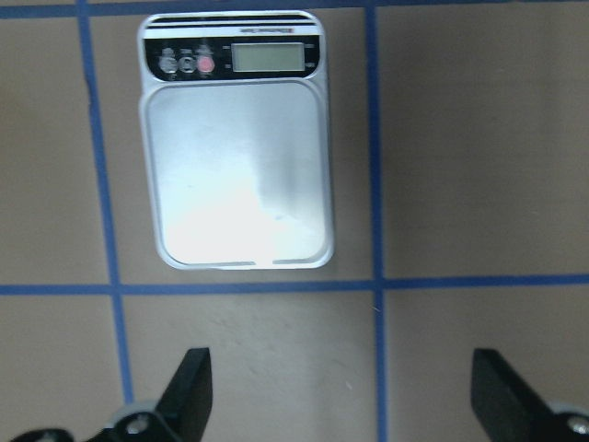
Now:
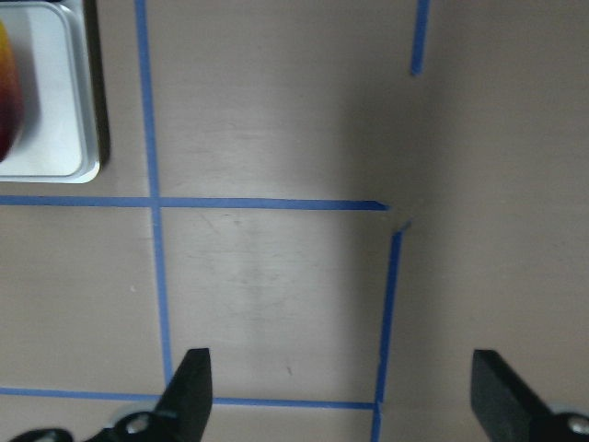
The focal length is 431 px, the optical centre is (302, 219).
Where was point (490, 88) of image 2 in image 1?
out of view
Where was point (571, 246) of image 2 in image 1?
out of view
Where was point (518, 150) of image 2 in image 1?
out of view
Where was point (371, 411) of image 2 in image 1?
out of view
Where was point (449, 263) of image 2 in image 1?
out of view
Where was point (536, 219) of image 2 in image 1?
out of view
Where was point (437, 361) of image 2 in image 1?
out of view
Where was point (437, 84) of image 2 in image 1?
out of view
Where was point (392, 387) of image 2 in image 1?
out of view
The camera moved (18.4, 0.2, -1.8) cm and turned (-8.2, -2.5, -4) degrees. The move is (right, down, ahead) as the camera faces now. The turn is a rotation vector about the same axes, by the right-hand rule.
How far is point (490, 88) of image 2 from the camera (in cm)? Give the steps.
In image 1: out of view, so can't triangulate
Depth by eye ≈ 37.4 cm
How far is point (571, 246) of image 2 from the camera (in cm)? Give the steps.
In image 1: out of view, so can't triangulate
Depth by eye ≈ 42.2 cm
